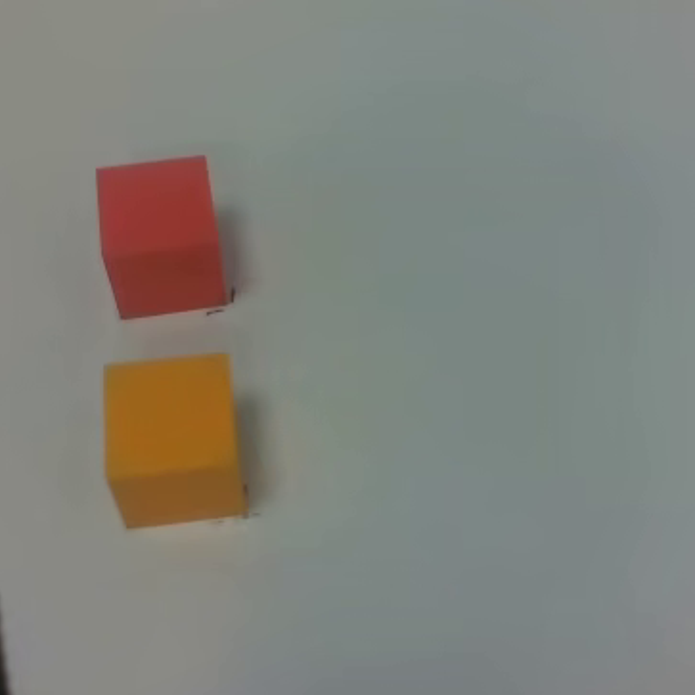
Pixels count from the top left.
**Where does the orange cube at pixel (173, 437) sit laterally compared with the fingertips? Tell me briefly.**
Should be 54 millimeters to the left.

**What's the forward offset of the red cube at pixel (156, 207) from the fingertips along the tool axis? Tell me briefly.**
Around 290 millimeters forward.

**lateral offset of the red cube at pixel (156, 207) from the gripper fingers? Tell me briefly.**
Should be 67 millimeters to the left.

**how much further does the gripper need to advance to be level with the orange cube at pixel (173, 437)
Tell me briefly.**
Approximately 216 millimeters.

